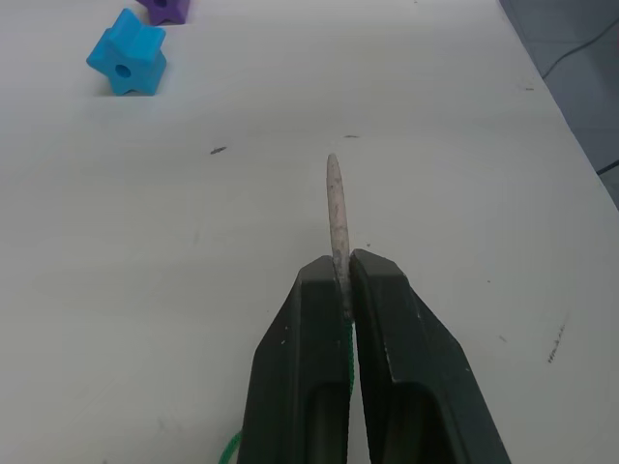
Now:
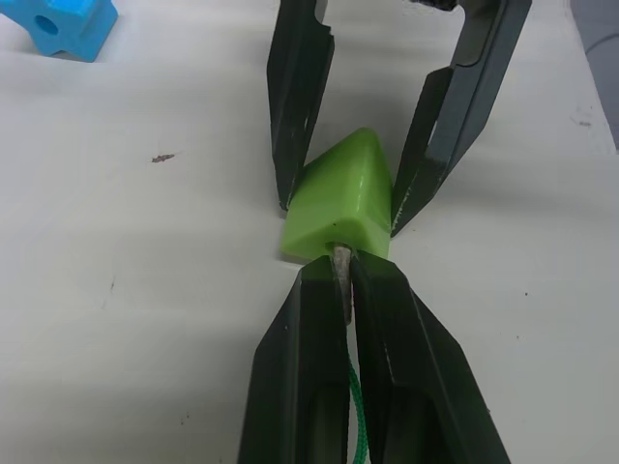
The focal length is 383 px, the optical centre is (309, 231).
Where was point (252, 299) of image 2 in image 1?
[300, 230]
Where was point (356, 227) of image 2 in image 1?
moved
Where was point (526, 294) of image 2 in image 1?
[501, 204]
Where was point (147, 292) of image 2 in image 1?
[222, 236]
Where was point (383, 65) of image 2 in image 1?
[370, 69]
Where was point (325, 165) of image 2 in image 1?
moved
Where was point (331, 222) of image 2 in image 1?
moved
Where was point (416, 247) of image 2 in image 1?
[414, 184]
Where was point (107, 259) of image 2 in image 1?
[189, 219]
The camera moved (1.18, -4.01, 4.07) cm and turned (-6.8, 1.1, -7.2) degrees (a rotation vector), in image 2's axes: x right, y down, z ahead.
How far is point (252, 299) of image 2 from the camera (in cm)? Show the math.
Match in image 1: (300, 230)
Lens distortion: small
Without the rotation = (300, 230) rotated by (6.8, -1.1, 7.2) degrees = (296, 183)
Shift in y = 183 - 299 = -116 px
Pixels from centre = 183 - 231 = -48 px
Depth = (focal length · move down - pixels from centre · move ahead) / shift = (383 · (-4.01) - (-48) · 4.07) / (-116) = (-1535.83 - (-195.36)) / (-116) = -1340.47 / (-116) = 11.6 cm
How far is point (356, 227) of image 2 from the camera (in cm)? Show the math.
Match in image 1: it moved, so can't triangulate
Depth by eye ≈ 9.7 cm
